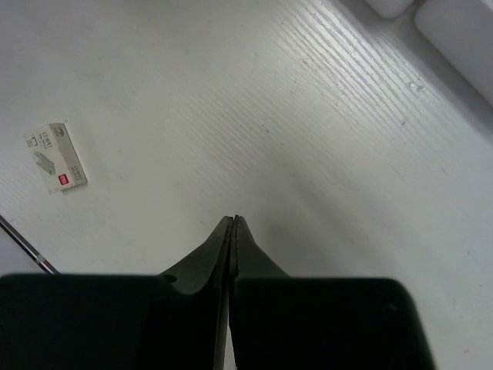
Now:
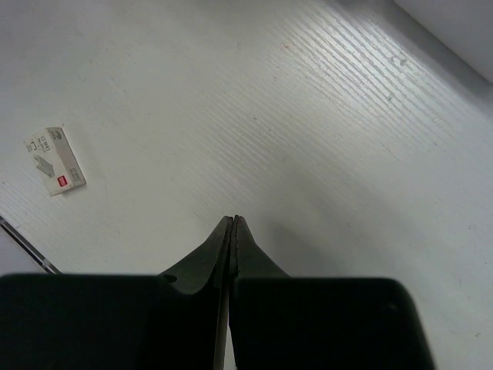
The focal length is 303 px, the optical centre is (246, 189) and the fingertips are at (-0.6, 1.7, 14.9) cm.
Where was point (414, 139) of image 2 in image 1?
[423, 164]
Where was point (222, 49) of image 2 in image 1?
[239, 59]
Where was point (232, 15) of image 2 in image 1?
[252, 25]
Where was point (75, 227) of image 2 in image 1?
[73, 225]
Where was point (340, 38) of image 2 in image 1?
[360, 59]
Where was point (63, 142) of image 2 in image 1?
[65, 139]
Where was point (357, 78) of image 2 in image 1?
[373, 100]
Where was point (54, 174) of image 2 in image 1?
[55, 172]
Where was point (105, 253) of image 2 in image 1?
[104, 253]
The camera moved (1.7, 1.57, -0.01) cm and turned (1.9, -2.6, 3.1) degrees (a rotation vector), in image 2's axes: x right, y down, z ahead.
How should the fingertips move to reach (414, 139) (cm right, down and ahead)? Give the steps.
Same point in image 1: (423, 164)
Lens distortion: small
Corrected for the turn = (423, 164) rotated by (-1.9, 2.6, -3.1) degrees = (440, 163)
Parallax in x = 440 − 414 = 26 px
Pixels from centre = 440 − 246 = 194 px
Depth = (focal length × move right − pixels from centre × move ahead) ÷ parallax = (303 × 1.7 − 194 × (-0.01)) ÷ 26 = (515.1 − (-1.94)) ÷ 26 = 517.04 ÷ 26 = 19.9 cm
Right of the camera = (x − centre x) × depth ÷ focal length = (414 − 246) × 19.9 ÷ 303 = 11.0 cm
Down from the camera = (y − centre y) × depth ÷ focal length = (139 − 189) × 19.9 ÷ 303 = -3.3 cm
Offset = (right, down, depth) − fingertips = (11.0, -3.3, 19.9) − (-0.6, 1.7, 14.9) = (11.6, -5.0, 5.0) cm
Between the fingers? no
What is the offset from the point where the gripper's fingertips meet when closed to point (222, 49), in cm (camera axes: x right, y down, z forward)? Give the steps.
Same point in image 1: (239, 59)
Lens distortion: small
Corrected for the turn = (239, 59) rotated by (-1.9, 2.6, -3.1) degrees = (246, 71)
Parallax in x = 246 − 222 = 24 px
Pixels from centre = 246 − 246 = 0 px
Depth = (focal length × move right − pixels from centre × move ahead) ÷ parallax = (303 × 1.7 − 0 × (-0.01)) ÷ 24 = (515.1 − 0) ÷ 24 = 515.1 ÷ 24 = 21.5 cm
Right of the camera = (x − centre x) × depth ÷ focal length = (222 − 246) × 21.5 ÷ 303 = -1.7 cm
Down from the camera = (y − centre y) × depth ÷ focal length = (49 − 189) × 21.5 ÷ 303 = -9.9 cm
Offset = (right, down, depth) − fingertips = (-1.7, -9.9, 21.5) − (-0.6, 1.7, 14.9) = (-1.1, -11.6, 6.6) cm
Between the fingers? no
